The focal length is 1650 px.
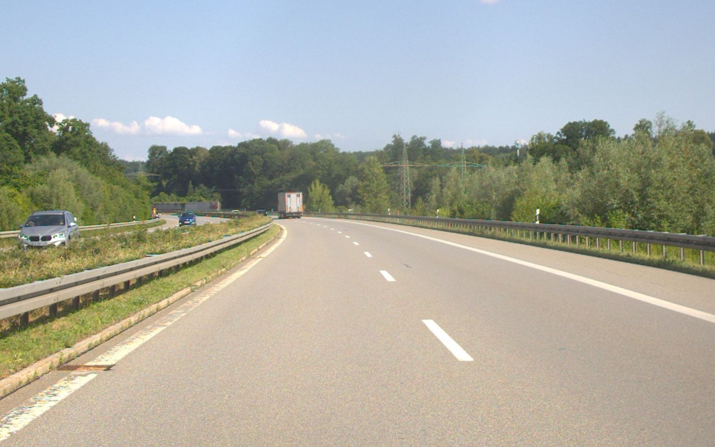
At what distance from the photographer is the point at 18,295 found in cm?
1638

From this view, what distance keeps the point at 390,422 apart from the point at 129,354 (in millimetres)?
6272

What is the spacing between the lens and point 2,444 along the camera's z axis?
35.4ft

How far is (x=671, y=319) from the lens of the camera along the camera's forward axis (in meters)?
21.5

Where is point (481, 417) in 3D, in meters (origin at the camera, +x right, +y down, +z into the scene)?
(0.91, 1.41, 12.06)

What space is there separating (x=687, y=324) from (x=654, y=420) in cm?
886

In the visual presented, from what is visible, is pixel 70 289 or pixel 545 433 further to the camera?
pixel 70 289

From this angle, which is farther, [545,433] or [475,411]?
[475,411]

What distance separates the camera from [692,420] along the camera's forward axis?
1184 centimetres

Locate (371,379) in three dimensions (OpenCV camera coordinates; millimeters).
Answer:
(125, 1384, 14749)

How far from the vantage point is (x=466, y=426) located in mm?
11588

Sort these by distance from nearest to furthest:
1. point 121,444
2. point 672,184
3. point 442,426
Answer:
point 121,444 → point 442,426 → point 672,184

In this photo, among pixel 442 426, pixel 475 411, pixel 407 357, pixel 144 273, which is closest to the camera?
pixel 442 426

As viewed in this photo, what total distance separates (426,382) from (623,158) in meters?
63.6

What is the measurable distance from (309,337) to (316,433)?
829cm

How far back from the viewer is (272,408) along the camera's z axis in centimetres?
1269

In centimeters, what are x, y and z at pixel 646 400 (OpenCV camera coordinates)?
(229, 139, 1306)

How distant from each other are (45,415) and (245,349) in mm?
5765

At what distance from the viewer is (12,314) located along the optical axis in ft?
53.5

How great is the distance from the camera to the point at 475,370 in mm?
15472

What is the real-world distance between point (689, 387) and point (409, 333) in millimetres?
6054

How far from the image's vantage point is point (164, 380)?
48.5 ft

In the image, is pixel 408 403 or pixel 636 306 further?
pixel 636 306
